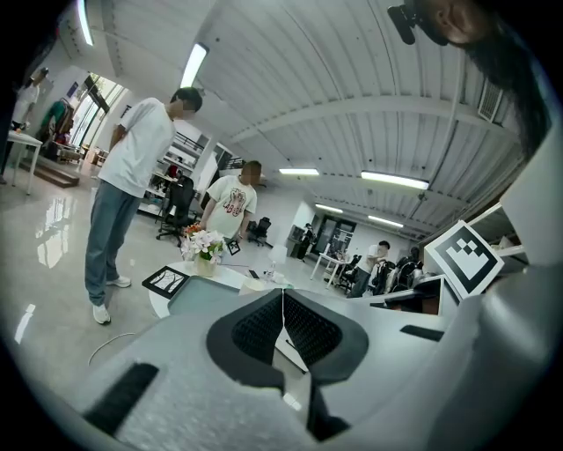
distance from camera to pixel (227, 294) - 1.5 ft
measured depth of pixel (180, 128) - 9.8 ft
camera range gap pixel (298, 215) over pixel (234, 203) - 12.4 ft
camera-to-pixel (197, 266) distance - 1.7 ft
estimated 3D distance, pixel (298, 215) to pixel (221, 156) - 12.0 ft
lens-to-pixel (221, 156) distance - 14.3 ft
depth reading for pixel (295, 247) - 16.2 ft
